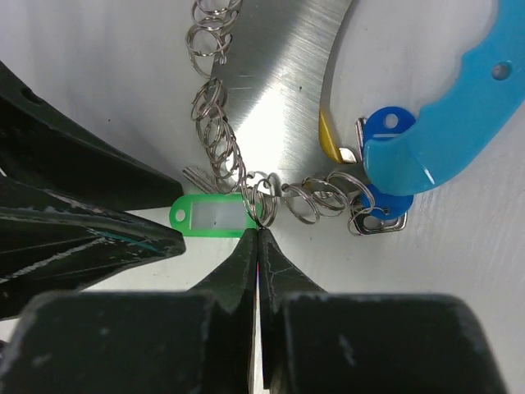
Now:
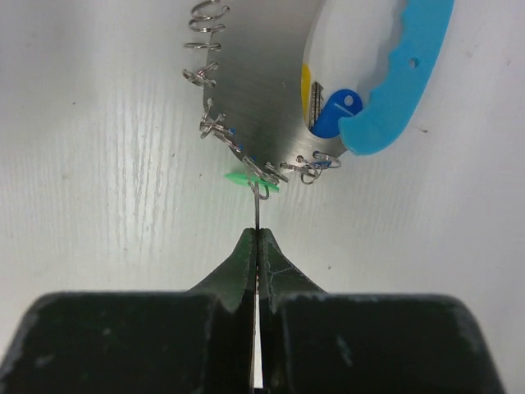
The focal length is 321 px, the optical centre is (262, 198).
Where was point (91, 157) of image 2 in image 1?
hidden
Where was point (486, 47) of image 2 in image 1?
out of view
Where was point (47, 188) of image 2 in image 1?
hidden
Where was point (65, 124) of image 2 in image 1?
hidden
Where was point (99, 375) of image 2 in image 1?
on the gripper
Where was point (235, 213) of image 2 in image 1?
hidden
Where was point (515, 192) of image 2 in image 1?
out of view
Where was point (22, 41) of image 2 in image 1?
[67, 63]
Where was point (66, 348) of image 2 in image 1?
on the gripper
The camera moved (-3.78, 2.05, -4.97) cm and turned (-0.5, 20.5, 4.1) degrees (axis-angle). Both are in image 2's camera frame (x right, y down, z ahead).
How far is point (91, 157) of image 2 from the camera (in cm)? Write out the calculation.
In image 1: hidden, so can't triangulate
Estimated depth: about 19.5 cm
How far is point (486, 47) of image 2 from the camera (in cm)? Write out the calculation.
In image 1: out of view, so can't triangulate
Estimated depth: about 19.2 cm
